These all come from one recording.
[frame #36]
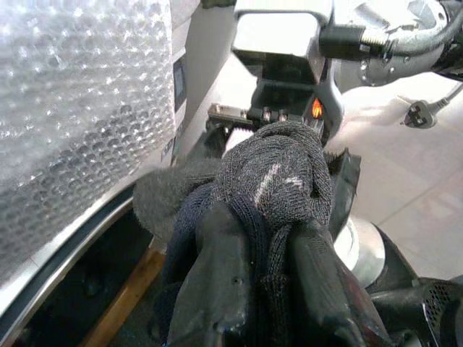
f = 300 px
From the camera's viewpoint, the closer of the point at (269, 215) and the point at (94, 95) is the point at (269, 215).
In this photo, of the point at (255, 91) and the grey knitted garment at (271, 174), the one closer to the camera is the grey knitted garment at (271, 174).
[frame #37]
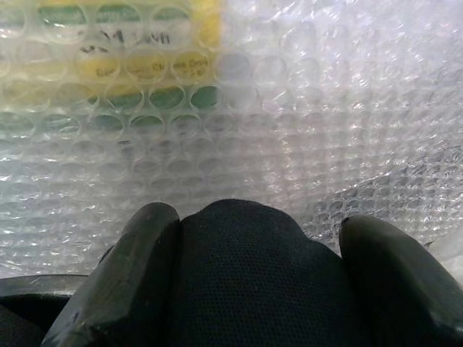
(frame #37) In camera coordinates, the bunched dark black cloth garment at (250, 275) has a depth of 7.0 centimeters.
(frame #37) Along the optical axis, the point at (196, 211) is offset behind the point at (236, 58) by 3.8 centimeters.
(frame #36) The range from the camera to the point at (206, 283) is 6.1 centimeters.
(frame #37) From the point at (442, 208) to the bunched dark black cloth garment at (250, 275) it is 16.2 centimeters.
